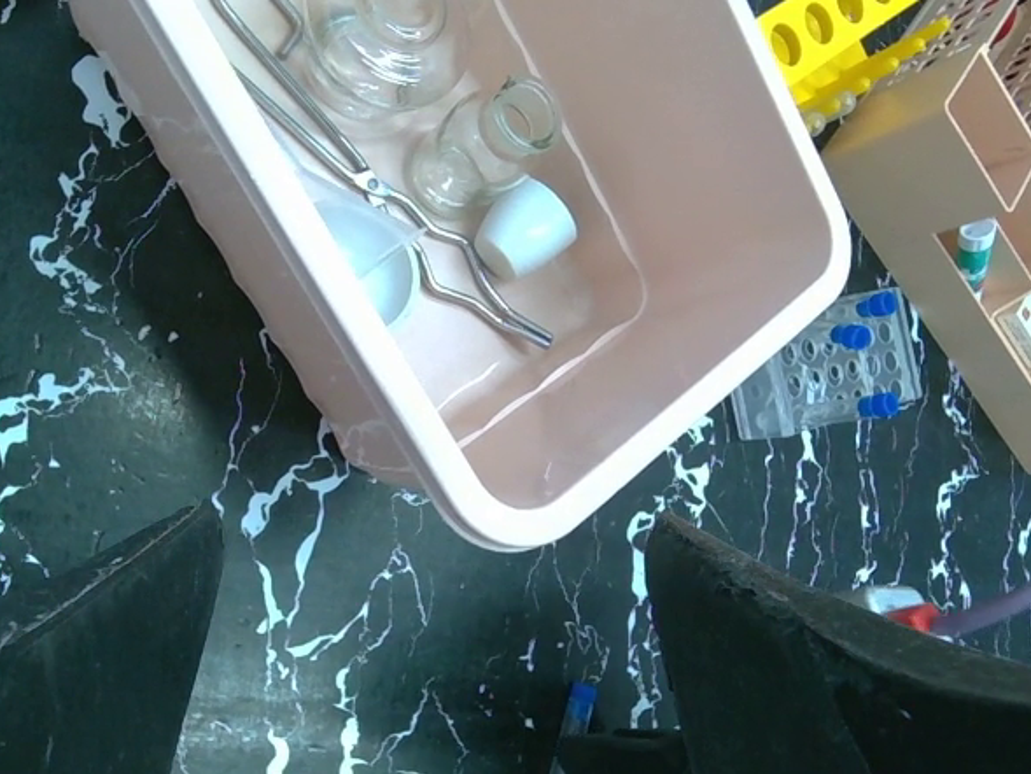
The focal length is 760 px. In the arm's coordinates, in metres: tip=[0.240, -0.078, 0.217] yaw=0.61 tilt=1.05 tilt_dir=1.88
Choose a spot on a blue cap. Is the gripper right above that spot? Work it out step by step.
Blue cap: pixel (853, 333)
Going straight down, the gripper lands at: (225, 511)
Offset right in the picture ≈ 0.306 m
Offset up in the picture ≈ 0.092 m
Picture right, in the arm's axes = (cos(yaw), sin(yaw)) = (cos(0.61), sin(0.61)) = (0.820, 0.573)
Picture up, in the arm's axes = (-sin(yaw), cos(yaw)) = (-0.573, 0.820)
Move = offset right × picture right + offset up × picture up = 0.306 × (0.820, 0.573) + 0.092 × (-0.573, 0.820) = (0.198, 0.251) m
New position = tip + move = (0.240, -0.078) + (0.198, 0.251) = (0.438, 0.173) m
Length of the move = √(0.198² + 0.251²) = 0.320 m
Lined up (within 0.02 m)? 0.320 ≥ 0.02, so no
